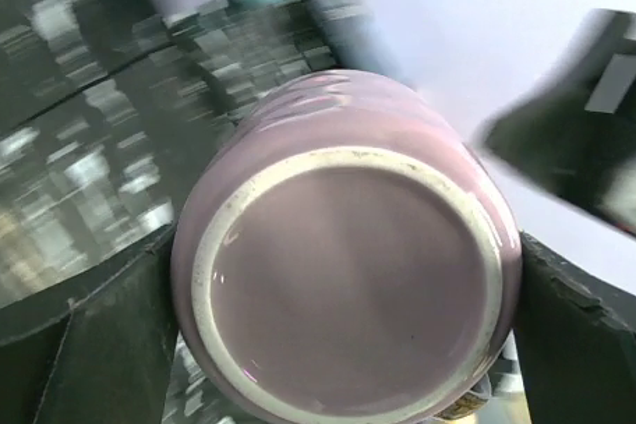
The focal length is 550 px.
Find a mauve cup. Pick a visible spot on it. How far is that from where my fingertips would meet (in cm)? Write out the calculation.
Where the fingertips would meet: pixel (350, 240), depth ≈ 14.9 cm
Mauve cup: pixel (347, 244), depth ≈ 11.8 cm
Ahead = object depth − fingertip depth = 11.8 − 14.9 = -3.1 cm
Right of the fingertips ≈ 0.0 cm
Down from the fingertips ≈ -0.3 cm
Distance = √(ahead² + right² + down²) = √((-3.1)² + 0.0² + (-0.3)²) = 3.1 cm
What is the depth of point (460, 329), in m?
0.123
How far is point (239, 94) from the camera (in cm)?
53.4
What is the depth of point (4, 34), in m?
0.345
